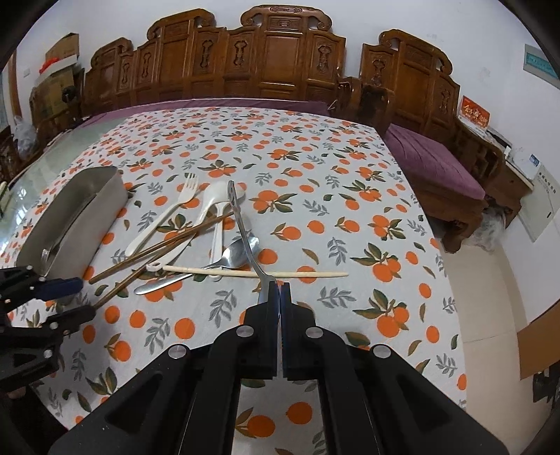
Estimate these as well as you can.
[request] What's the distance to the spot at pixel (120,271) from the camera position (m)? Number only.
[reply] 0.199
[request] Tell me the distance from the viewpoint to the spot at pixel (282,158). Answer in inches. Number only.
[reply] 14.6
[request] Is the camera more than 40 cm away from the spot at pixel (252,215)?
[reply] no
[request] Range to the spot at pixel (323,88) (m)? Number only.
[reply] 0.992
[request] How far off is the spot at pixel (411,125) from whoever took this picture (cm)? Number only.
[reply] 101.7
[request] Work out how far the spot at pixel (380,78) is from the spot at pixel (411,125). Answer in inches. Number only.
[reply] 13.5
